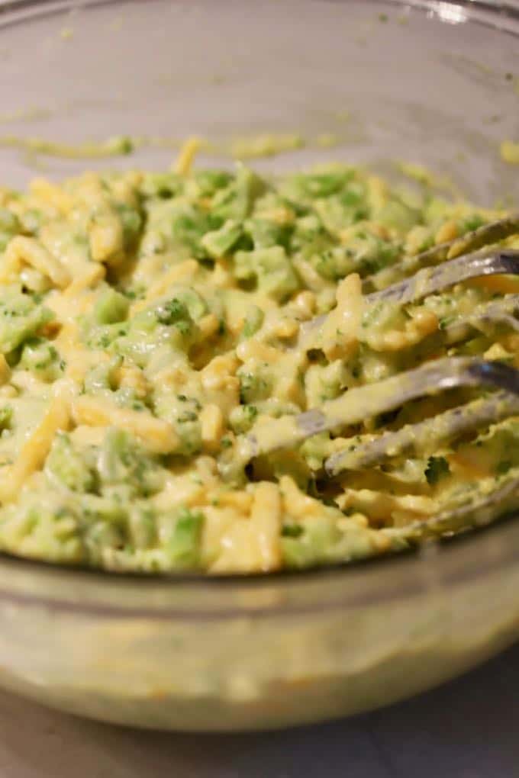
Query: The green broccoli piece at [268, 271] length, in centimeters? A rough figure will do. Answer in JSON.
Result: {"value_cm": 2}
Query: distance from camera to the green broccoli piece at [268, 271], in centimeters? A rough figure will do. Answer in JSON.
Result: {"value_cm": 33}
